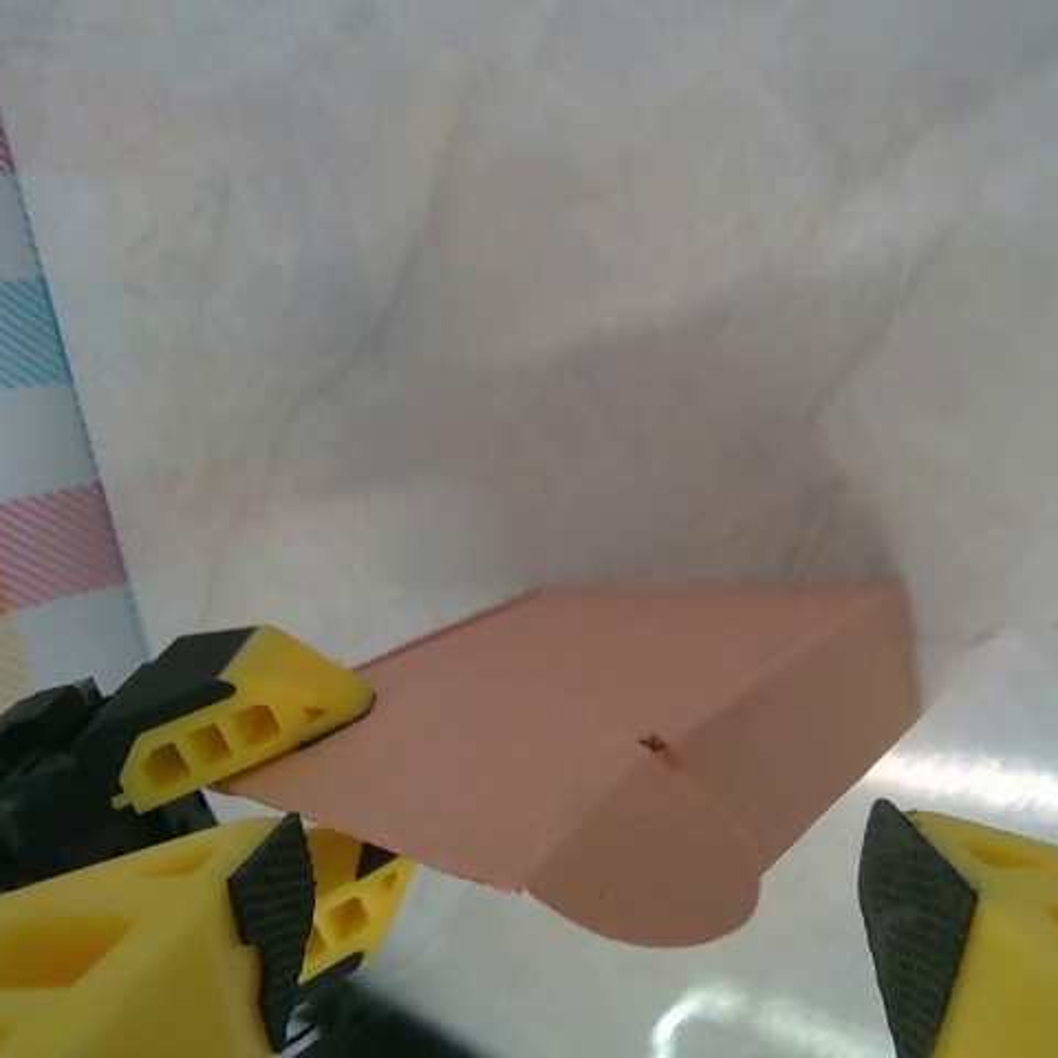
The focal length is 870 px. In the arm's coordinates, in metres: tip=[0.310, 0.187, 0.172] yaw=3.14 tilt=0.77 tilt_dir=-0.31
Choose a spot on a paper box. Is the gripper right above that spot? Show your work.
Paper box: at (627, 730)
Where the gripper would land: (1042, 552)
Gap right in the image: about -0.050 m
Gap up in the image: about -0.026 m
Image right, in the arm's axes = (cos(yaw), sin(yaw)) = (cos(3.14), sin(3.14)) = (-1.000, 0.002)
Image up, in the arm's axes = (-sin(yaw), cos(yaw)) = (-0.002, -1.000)
Move = gap right * image right + gap up * image up = -0.050 * (-1.000, 0.002) + (-0.026) * (-0.002, -1.000) = (0.050, 0.026) m
New position = tip + move = (0.310, 0.187) + (0.050, 0.026) = (0.360, 0.213) m
Distance to move = sqrt(0.050^2 + 0.026^2) = 0.056 m
Lined up (within 0.02 m)? 0.056 >= 0.02, so no
